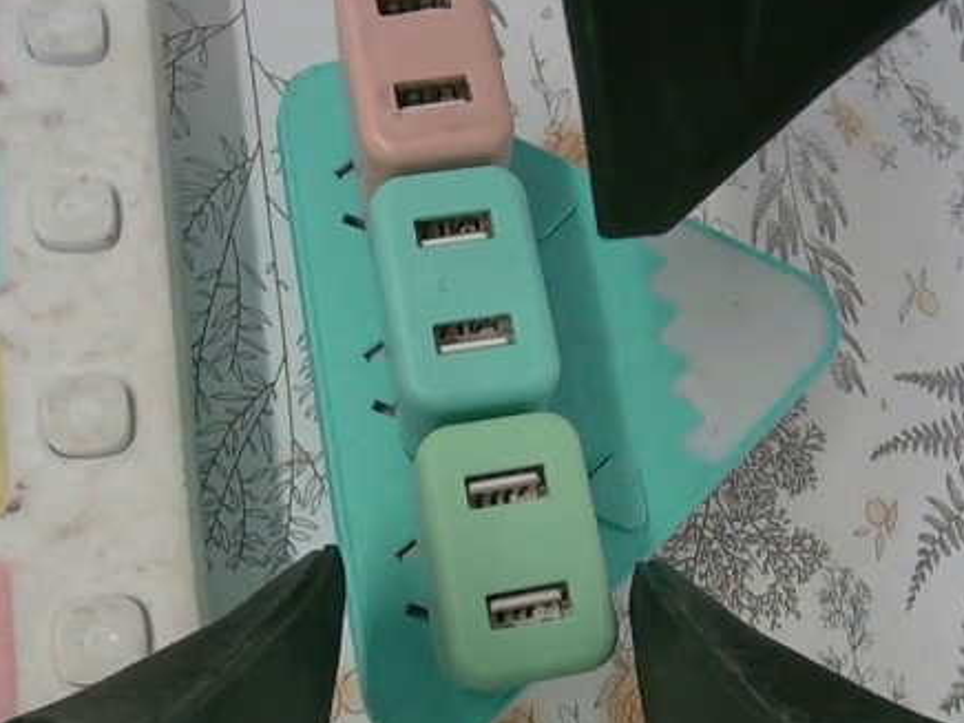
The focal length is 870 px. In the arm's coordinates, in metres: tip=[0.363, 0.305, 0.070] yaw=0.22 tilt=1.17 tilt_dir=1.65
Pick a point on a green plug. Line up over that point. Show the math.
Green plug: pixel (516, 549)
Going straight down, the gripper lands at: (485, 576)
Offset right in the picture ≈ -0.002 m
Offset up in the picture ≈ 0.001 m
Picture right, in the arm's axes = (cos(yaw), sin(yaw)) = (cos(0.22), sin(0.22)) = (0.976, 0.218)
Picture up, in the arm's axes = (-sin(yaw), cos(yaw)) = (-0.218, 0.976)
Move = offset right × picture right + offset up × picture up = -0.002 × (0.976, 0.218) + 0.001 × (-0.218, 0.976) = (-0.002, 0.001) m
New position = tip + move = (0.363, 0.305) + (-0.002, 0.001) = (0.361, 0.306) m
Length of the move = √((-0.002)² + 0.001²) = 0.002 m
Lined up to begin with (within 0.02 m)? 0.002 < 0.02, so yes
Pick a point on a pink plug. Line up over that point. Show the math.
Pink plug: pixel (412, 54)
Going straight down, the gripper lands at: (485, 576)
Offset right in the picture ≈ -0.020 m
Offset up in the picture ≈ 0.082 m
Picture right, in the arm's axes = (cos(yaw), sin(yaw)) = (cos(0.22), sin(0.22)) = (0.976, 0.218)
Picture up, in the arm's axes = (-sin(yaw), cos(yaw)) = (-0.218, 0.976)
Move = offset right × picture right + offset up × picture up = -0.020 × (0.976, 0.218) + 0.082 × (-0.218, 0.976) = (-0.037, 0.076) m
New position = tip + move = (0.363, 0.305) + (-0.037, 0.076) = (0.326, 0.381) m
Length of the move = √((-0.037)² + 0.076²) = 0.085 m
Lined up to begin with (within 0.02 m)? 0.085 ≥ 0.02, so no
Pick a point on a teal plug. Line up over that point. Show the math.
Teal plug: pixel (460, 288)
Going straight down, the gripper lands at: (485, 576)
Offset right in the picture ≈ -0.011 m
Offset up in the picture ≈ 0.041 m
Picture right, in the arm's axes = (cos(yaw), sin(yaw)) = (cos(0.22), sin(0.22)) = (0.976, 0.218)
Picture up, in the arm's axes = (-sin(yaw), cos(yaw)) = (-0.218, 0.976)
Move = offset right × picture right + offset up × picture up = -0.011 × (0.976, 0.218) + 0.041 × (-0.218, 0.976) = (-0.020, 0.038) m
New position = tip + move = (0.363, 0.305) + (-0.020, 0.038) = (0.343, 0.343) m
Length of the move = √((-0.020)² + 0.038²) = 0.043 m
Lined up to begin with (within 0.02 m)? 0.043 ≥ 0.02, so no
